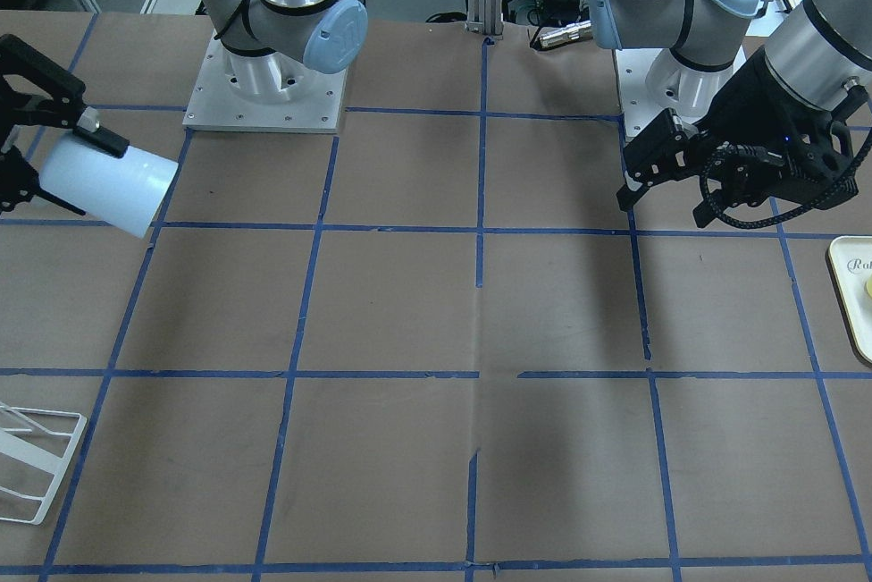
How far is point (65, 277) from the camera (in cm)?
89.8
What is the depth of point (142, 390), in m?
0.822
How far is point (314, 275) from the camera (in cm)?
91.6
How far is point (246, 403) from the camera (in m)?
0.818
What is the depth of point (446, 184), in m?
1.008
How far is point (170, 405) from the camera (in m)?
0.811
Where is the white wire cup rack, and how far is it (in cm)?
(8, 463), 75.9 cm
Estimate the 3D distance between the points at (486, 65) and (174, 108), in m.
0.545
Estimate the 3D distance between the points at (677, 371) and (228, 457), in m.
0.598
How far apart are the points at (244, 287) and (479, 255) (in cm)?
34.4
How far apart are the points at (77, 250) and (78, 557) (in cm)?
43.9
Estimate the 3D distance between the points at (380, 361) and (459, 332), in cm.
11.6
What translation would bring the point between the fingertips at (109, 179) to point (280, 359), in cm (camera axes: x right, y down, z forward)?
1.8, 19.3, 31.8
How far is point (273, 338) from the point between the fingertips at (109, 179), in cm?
37.3
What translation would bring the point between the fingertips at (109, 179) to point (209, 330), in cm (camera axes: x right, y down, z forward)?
-8.7, 15.4, 33.7
